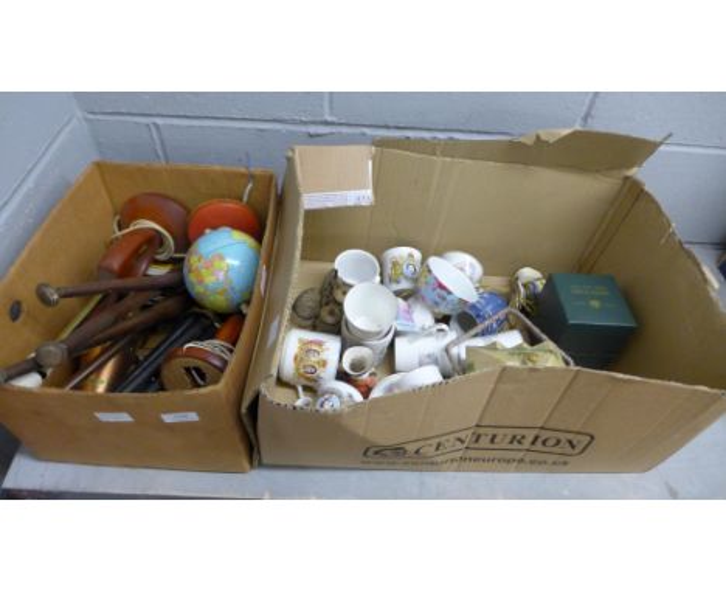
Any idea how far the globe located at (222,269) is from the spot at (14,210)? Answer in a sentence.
In the real scene, the globe located at (222,269) and the spot at (14,210) are separated by 286 millimetres, point to point.

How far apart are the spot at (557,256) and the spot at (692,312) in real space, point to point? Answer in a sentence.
The spot at (557,256) and the spot at (692,312) are 248 millimetres apart.

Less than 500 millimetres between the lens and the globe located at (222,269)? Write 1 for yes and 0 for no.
0

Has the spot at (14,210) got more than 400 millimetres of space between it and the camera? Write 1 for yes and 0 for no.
1

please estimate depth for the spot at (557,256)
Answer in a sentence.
The spot at (557,256) lies at roughly 957 millimetres from the camera.

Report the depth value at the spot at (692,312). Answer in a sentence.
Relative to the camera, the spot at (692,312) sits at a depth of 748 millimetres.

